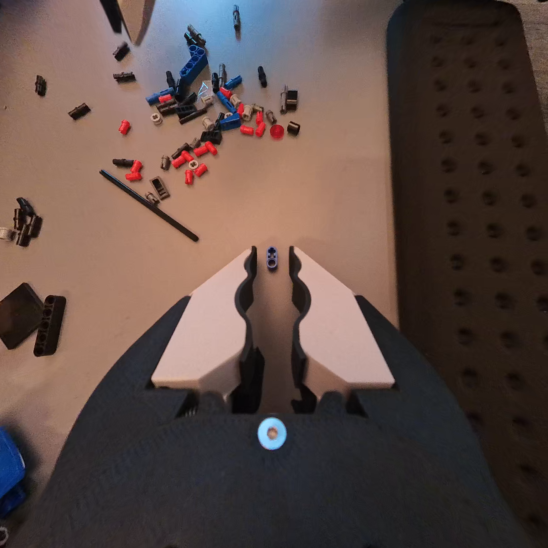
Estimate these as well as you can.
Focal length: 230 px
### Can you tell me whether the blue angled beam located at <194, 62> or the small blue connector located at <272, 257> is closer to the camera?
the small blue connector

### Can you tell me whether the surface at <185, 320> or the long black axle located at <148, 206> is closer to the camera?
the surface at <185, 320>

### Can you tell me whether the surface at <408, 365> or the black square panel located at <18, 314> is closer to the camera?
the surface at <408, 365>

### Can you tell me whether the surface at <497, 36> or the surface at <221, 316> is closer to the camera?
the surface at <221, 316>

